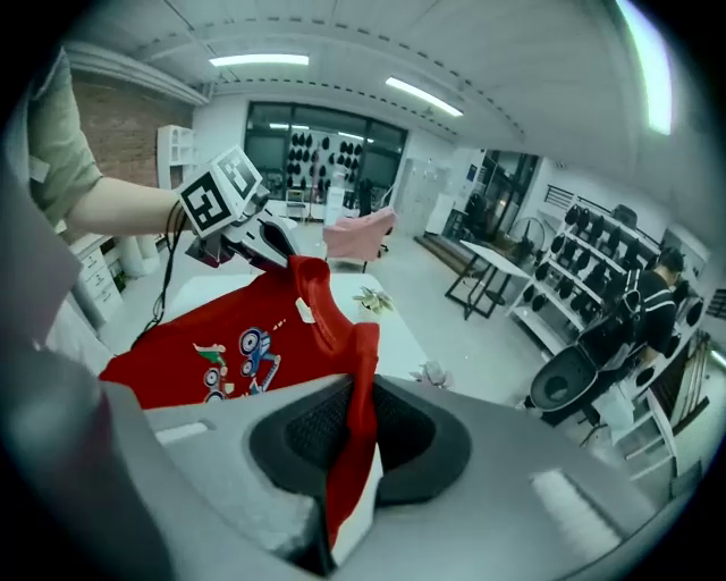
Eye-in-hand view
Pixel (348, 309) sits forty-five centimetres from the camera.
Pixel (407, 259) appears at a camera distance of three hundred one centimetres.
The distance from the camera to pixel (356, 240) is one hundred seventy-four centimetres.
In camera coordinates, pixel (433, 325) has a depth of one hundred seventy-two centimetres.
